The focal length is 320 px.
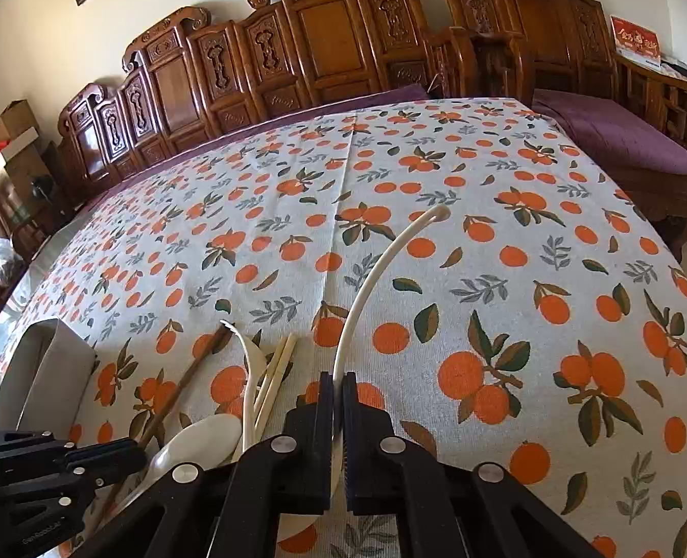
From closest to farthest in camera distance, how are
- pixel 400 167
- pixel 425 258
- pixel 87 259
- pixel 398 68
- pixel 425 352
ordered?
1. pixel 425 352
2. pixel 425 258
3. pixel 400 167
4. pixel 87 259
5. pixel 398 68

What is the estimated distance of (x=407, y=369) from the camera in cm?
15.9

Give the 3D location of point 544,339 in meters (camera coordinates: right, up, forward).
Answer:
(0.113, -0.031, 0.148)

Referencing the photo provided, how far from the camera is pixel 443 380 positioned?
14.9cm

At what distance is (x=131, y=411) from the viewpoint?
178mm

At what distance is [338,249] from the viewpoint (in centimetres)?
24.1

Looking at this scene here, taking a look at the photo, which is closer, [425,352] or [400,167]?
[425,352]

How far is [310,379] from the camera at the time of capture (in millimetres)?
168

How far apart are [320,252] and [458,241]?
105 millimetres

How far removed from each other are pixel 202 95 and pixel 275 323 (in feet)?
4.302

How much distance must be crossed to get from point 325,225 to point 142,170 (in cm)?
151.9

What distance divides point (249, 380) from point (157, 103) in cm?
150.7

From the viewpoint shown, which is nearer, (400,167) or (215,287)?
(215,287)

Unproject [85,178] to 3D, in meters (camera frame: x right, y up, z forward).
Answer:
(-1.536, 0.653, 1.348)

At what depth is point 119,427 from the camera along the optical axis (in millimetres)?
169

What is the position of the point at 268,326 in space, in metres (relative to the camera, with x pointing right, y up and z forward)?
(-0.050, -0.031, 0.203)

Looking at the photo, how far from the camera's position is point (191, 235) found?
0.327m

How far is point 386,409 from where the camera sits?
146 mm

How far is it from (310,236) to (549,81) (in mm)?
1211

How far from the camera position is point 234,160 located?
18.76 inches

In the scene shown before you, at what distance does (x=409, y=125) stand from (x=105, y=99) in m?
1.656

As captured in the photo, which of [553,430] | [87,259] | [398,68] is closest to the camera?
[553,430]

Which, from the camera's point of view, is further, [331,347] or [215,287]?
[215,287]
